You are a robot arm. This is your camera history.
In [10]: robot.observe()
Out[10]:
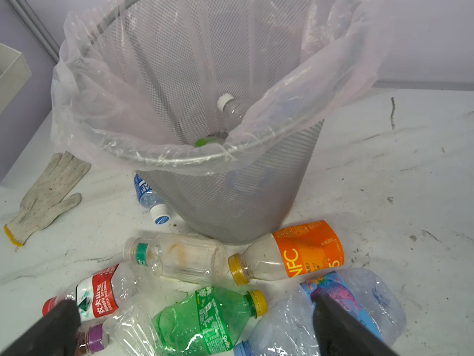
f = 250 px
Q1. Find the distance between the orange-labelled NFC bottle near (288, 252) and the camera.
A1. 13.6 inches

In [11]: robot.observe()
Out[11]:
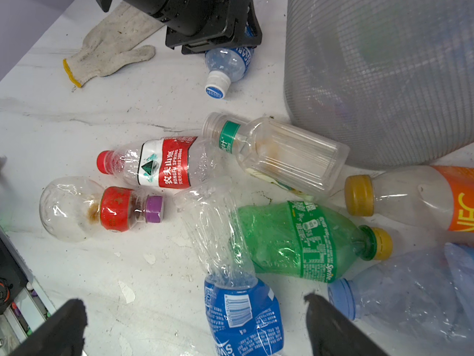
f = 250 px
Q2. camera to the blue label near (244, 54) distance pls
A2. 12.6 inches

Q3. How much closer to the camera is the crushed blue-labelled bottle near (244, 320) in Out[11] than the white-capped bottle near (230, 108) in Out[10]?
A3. 7.6 inches

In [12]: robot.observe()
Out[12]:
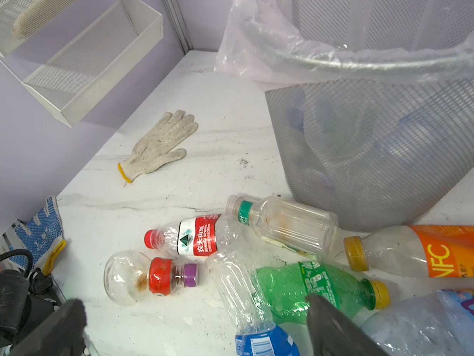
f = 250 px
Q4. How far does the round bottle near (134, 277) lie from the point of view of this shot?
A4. 14.0 inches

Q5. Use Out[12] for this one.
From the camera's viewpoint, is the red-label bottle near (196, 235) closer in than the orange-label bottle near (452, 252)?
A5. No

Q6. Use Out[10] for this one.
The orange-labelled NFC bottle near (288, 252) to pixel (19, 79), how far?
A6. 24.7 inches

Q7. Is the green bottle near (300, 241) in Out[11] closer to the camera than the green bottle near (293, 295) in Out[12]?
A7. Yes

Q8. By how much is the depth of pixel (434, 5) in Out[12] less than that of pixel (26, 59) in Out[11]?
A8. 3.7 inches

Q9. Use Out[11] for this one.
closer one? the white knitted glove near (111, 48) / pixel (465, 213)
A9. Pixel (465, 213)

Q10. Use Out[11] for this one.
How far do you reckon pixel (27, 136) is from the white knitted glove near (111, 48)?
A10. 8.2 inches

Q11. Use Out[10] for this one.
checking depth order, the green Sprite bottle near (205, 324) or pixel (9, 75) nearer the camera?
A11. The green Sprite bottle near (205, 324)

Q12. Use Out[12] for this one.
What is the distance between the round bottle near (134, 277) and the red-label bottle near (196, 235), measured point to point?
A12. 4.4 inches

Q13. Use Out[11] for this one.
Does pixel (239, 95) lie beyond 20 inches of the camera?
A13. No

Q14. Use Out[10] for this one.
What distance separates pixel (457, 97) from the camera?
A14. 19.6 inches

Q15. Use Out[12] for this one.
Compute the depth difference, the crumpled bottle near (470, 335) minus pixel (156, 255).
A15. -6.3 inches

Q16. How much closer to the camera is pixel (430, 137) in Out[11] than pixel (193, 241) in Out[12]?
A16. 5.4 inches

